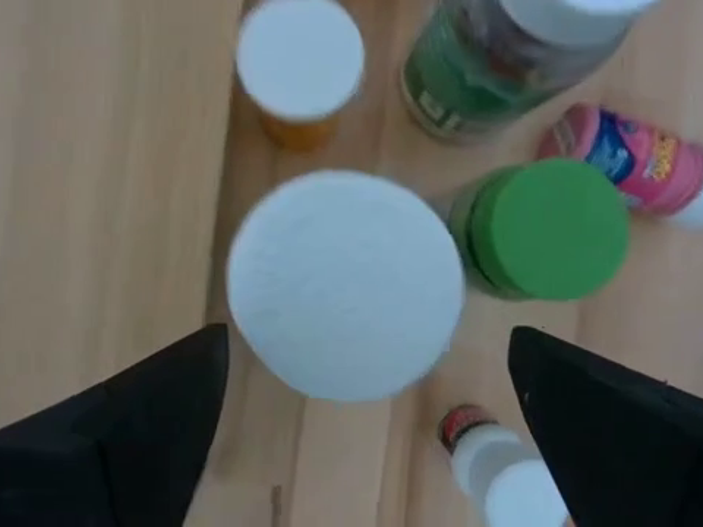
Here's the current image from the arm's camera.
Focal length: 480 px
If I put my fingers on the right side of the white cap at (300,50), from the camera's view, are they between the white cap at (300,50) and the small white bottle at (500,469)?
(A) no
(B) yes
(B)
If I crop a thin strip at a time from the right side, which of the white cap at (300,50) or the small white bottle at (500,469) stays in the picture longer?
(A) the small white bottle
(B) the white cap
(B)
Calling sorted(objects, key=lambda o: o.y) on pixel coordinates with y pointing down, which is last, the white cap at (300,50) or the small white bottle at (500,469)?
(A) the small white bottle
(B) the white cap
(A)
